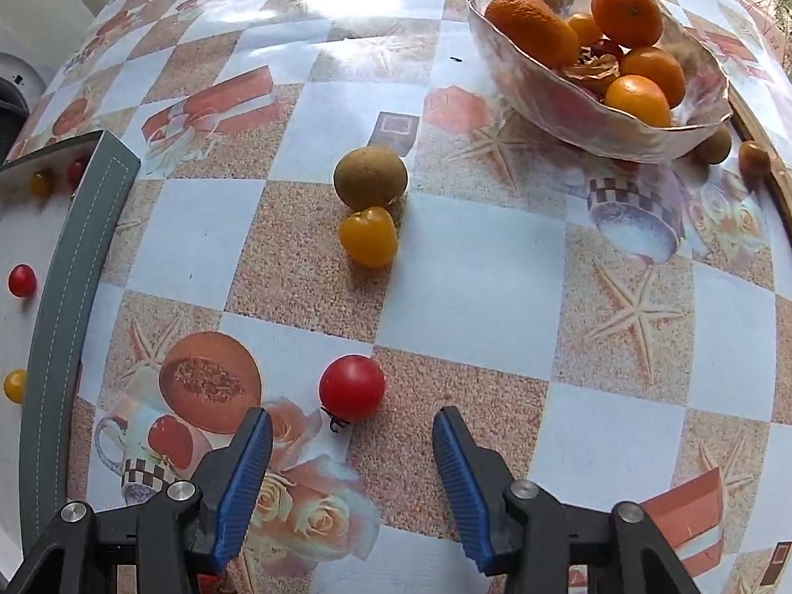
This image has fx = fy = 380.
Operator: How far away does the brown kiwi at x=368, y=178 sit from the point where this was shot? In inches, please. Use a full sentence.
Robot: The range from the camera to the brown kiwi at x=368, y=178 is 5.2 inches.
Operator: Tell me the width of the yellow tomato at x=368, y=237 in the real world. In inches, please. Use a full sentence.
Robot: The width of the yellow tomato at x=368, y=237 is 0.8 inches.
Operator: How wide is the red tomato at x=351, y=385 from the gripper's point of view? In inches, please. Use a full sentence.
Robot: The estimated width of the red tomato at x=351, y=385 is 0.8 inches.
